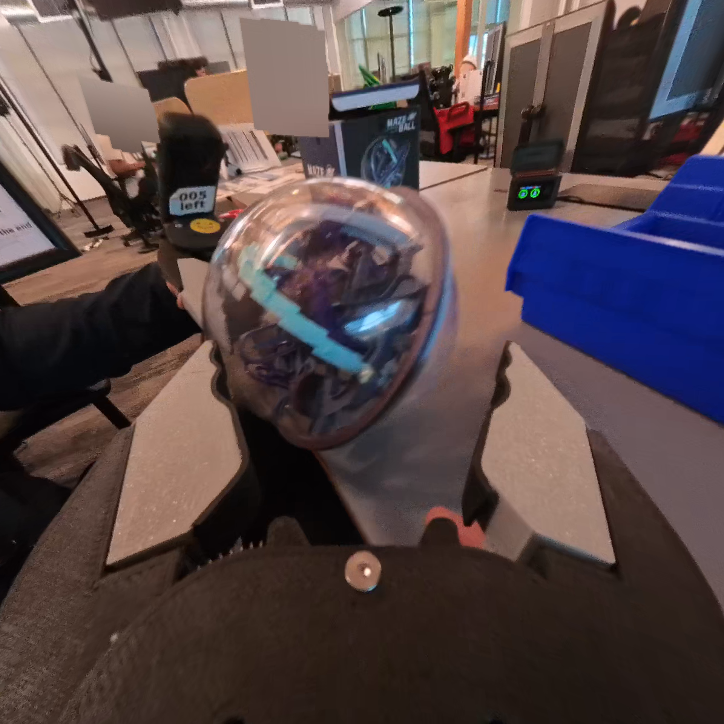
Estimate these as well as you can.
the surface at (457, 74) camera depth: 2946mm
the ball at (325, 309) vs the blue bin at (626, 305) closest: the ball
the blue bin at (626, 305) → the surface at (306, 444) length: 230mm
